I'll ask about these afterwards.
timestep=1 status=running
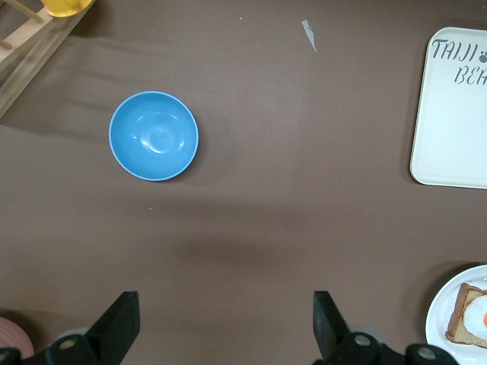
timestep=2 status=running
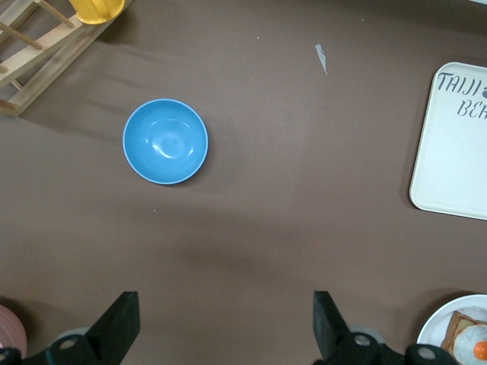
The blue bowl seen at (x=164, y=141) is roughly 13.4 centimetres across.
